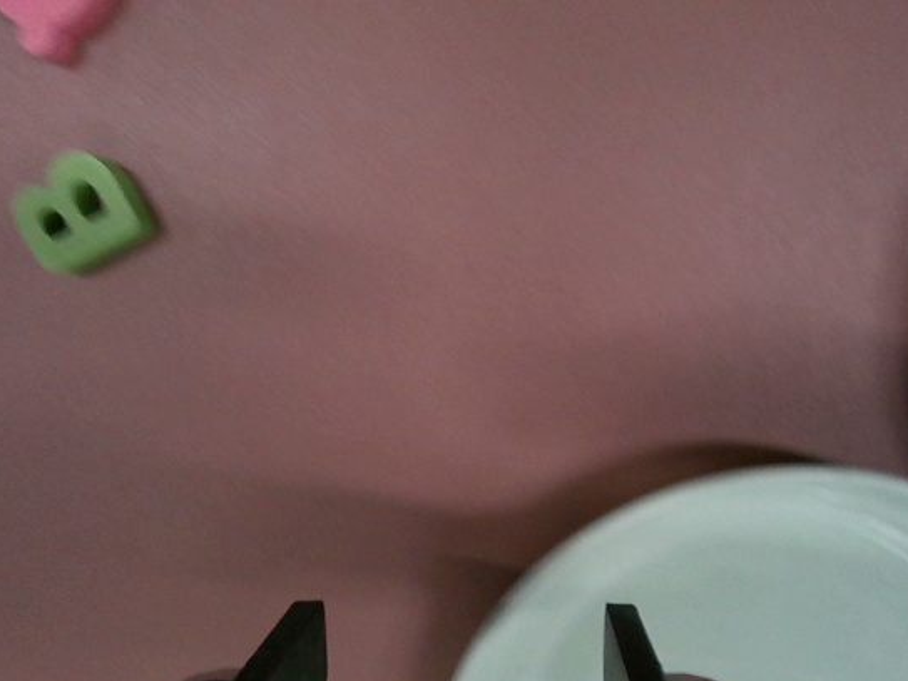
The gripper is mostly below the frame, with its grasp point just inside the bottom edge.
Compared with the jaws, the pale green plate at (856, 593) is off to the right.
